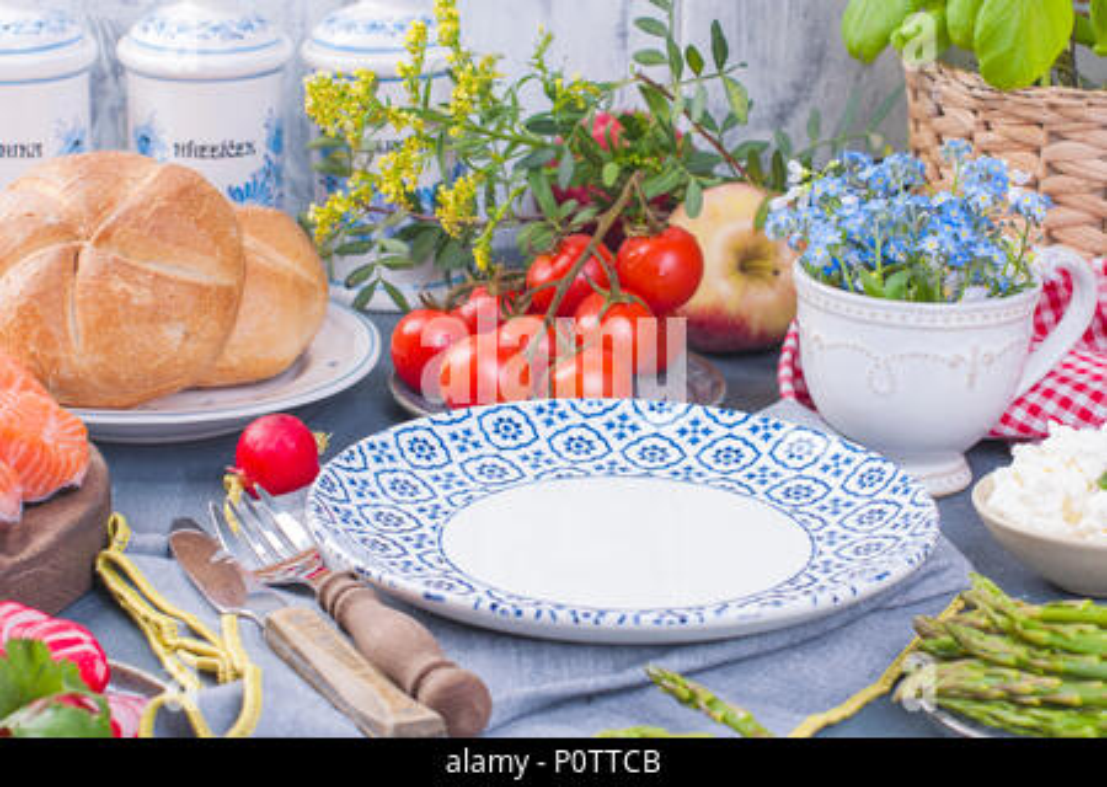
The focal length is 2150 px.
How far does the blue flower bouquet at column 913, row 227 lie from the point of view of this shot? Roughly is fine.

103 cm

How far from the camera would you say the white teacup at column 931, row 367 is? Roughly is fine.

103 cm

How long is the blue and white patterned plate at column 618, row 520 in reality? Roughly is fine.

28 cm

What does the knife at column 303, row 640 measure across? Roughly is fine.

2 cm

The gray linen napkin at column 611, row 670 — depth? Roughly is fine.

87 cm

